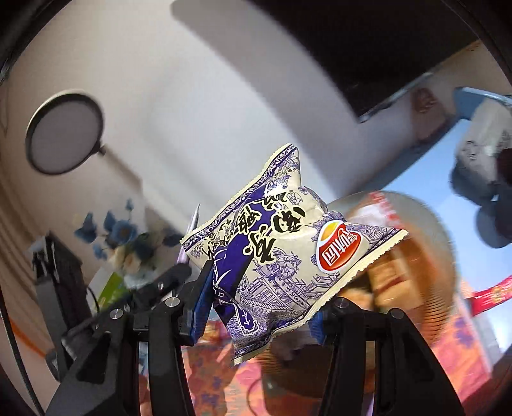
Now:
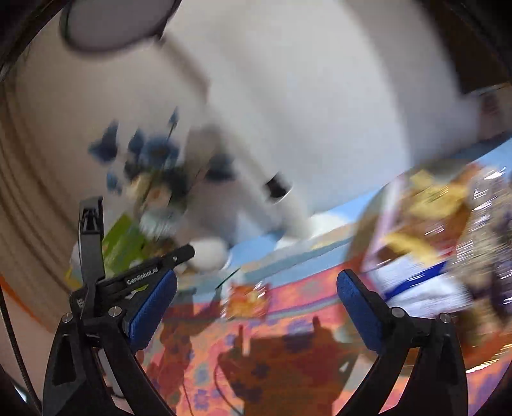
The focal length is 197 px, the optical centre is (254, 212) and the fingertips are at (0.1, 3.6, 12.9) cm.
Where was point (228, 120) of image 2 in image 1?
[162, 203]
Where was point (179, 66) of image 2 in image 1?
[119, 170]
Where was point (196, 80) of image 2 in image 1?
[132, 179]
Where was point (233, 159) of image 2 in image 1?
[179, 227]
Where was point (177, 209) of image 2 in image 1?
[147, 270]
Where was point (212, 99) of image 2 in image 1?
[145, 191]
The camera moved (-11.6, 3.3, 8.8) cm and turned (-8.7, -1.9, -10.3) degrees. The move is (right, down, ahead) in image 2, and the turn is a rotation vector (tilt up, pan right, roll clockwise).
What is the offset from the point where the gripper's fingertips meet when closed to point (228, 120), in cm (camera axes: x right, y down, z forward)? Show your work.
Same point in image 1: (162, 203)
Lens distortion: too large to triangulate
Depth ≈ 23.9 cm
Right of the camera ≈ -3.5 cm
Down from the camera ≈ -12.2 cm
From the fingertips = (right, down, depth) − fingertips = (-3.5, -12.2, 23.9) − (0.1, 3.6, 12.9) = (-3.6, -15.8, 11.0) cm
If I closed now, would that point be between the fingertips? no
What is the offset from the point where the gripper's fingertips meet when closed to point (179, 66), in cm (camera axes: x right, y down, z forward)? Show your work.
Same point in image 1: (119, 170)
Lens distortion: too large to triangulate
Depth ≈ 19.1 cm
Right of the camera ≈ -9.9 cm
Down from the camera ≈ -19.2 cm
From the fingertips = (right, down, depth) − fingertips = (-9.9, -19.2, 19.1) − (0.1, 3.6, 12.9) = (-10.0, -22.8, 6.2) cm
If I closed now, would that point be between the fingertips? no
